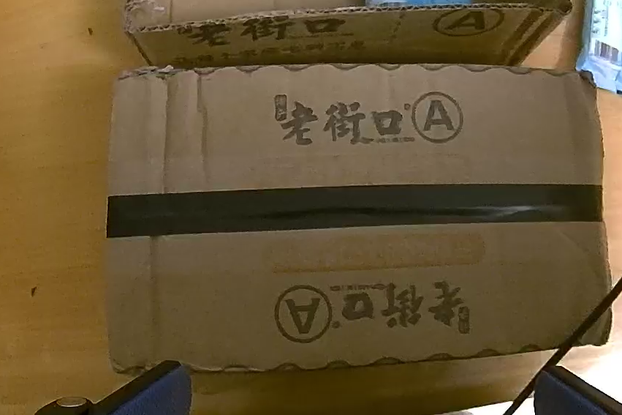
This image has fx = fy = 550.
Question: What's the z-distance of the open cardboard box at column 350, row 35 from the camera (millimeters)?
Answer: 269

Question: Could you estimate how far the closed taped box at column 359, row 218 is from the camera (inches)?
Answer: 9.0

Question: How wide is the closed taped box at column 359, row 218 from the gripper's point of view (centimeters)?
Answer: 12.9

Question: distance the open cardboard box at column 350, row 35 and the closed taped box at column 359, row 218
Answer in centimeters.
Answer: 10.6

